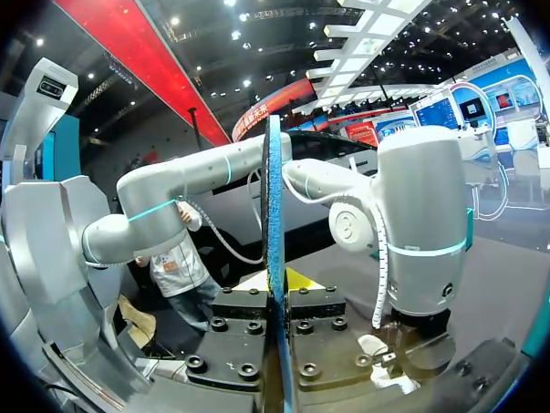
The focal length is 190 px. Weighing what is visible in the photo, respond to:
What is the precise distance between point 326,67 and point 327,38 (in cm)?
129.4

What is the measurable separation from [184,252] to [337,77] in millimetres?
7328

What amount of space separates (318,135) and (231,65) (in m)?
4.129

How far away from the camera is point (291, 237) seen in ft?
9.231

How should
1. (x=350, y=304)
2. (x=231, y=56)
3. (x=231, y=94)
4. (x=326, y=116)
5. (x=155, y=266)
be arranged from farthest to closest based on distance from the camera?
(x=326, y=116), (x=231, y=94), (x=231, y=56), (x=155, y=266), (x=350, y=304)

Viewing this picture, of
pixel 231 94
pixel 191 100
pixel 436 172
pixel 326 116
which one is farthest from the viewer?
pixel 326 116

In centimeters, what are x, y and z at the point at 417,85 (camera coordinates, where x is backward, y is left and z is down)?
(-533.3, -606.4, -512.7)

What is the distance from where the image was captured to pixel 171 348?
141.7 cm

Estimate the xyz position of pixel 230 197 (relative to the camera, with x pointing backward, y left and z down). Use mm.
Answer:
(-2659, 625, -127)

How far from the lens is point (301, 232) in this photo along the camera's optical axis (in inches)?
110.67

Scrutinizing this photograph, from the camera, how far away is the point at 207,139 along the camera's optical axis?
6.153 metres

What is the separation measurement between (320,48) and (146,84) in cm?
535.2

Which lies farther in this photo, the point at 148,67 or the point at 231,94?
the point at 231,94

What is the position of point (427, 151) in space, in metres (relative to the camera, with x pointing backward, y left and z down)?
(-0.116, -0.123, -0.043)

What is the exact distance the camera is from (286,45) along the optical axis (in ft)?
13.714

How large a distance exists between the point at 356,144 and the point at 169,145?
555.6 cm

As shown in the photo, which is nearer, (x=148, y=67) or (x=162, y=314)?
(x=162, y=314)

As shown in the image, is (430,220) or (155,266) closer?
(430,220)

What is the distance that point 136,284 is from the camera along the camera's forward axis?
2.902 m

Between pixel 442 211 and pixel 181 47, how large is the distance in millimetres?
5889

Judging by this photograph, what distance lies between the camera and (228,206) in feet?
8.767

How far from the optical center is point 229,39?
359.2cm

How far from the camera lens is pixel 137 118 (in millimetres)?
4787
